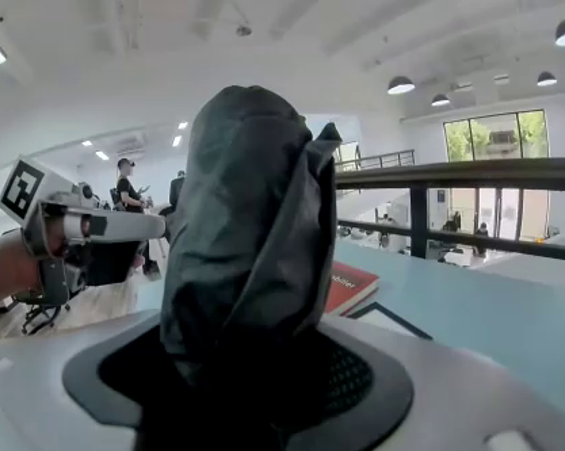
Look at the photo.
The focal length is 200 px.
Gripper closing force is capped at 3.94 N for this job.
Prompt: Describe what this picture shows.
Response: A dark, folded fabric bundle stands upright close to the camera, with a red book on a pale blue table behind it and a bright, open office with railings, hanging lamps and people in the background.

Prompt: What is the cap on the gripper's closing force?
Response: 3.94 N

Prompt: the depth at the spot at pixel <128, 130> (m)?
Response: Roughly 2.17 metres.

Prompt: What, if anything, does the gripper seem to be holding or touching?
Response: It seems to be holding or touching a black, folded fabric bundle that looks like a folded umbrella.

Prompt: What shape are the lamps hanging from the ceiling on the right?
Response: They are dome-shaped.

